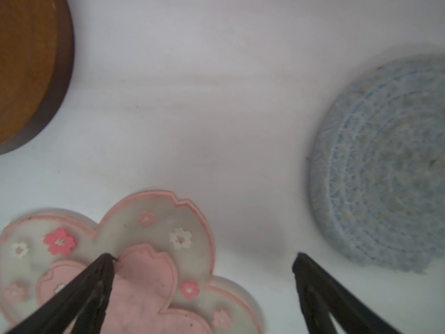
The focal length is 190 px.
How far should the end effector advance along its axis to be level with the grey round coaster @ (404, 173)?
2.0 cm

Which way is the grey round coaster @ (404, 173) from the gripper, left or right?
right

